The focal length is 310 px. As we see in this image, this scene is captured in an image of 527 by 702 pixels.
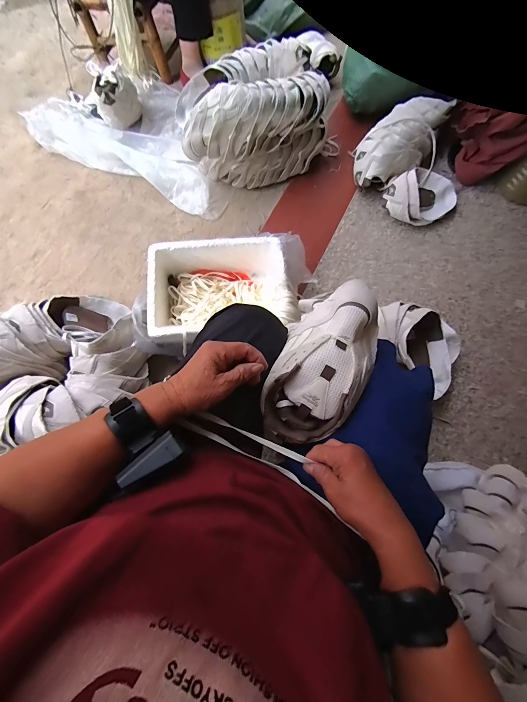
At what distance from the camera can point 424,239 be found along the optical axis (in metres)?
1.007

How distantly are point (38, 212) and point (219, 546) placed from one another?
1.278 meters

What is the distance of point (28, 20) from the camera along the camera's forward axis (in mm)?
1319

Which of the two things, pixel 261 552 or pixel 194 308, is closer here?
pixel 261 552

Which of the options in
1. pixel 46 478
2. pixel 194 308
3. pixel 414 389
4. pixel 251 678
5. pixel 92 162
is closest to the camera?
pixel 251 678

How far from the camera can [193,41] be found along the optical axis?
1.108m

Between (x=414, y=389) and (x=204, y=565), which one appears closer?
(x=204, y=565)

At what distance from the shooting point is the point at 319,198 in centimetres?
104.1

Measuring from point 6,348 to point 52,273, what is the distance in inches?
16.79

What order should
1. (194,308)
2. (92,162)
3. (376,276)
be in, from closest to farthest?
(194,308) → (376,276) → (92,162)

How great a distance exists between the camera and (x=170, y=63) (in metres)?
1.217

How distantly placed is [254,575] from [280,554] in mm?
36

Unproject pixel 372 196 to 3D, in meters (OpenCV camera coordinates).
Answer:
(0.370, -0.525, 1.040)

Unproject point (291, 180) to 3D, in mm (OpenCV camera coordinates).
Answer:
(94, -580, 1041)

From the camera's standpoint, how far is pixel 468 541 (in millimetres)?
675

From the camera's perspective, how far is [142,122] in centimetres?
117.9

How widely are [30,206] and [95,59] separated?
2.162ft

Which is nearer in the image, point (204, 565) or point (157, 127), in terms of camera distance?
point (204, 565)

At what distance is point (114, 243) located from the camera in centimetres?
103.2

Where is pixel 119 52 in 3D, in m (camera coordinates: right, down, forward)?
(-0.534, -1.104, 1.135)

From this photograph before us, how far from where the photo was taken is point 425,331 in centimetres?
84.5

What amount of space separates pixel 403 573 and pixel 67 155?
4.874ft

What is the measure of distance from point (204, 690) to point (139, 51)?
168.3cm
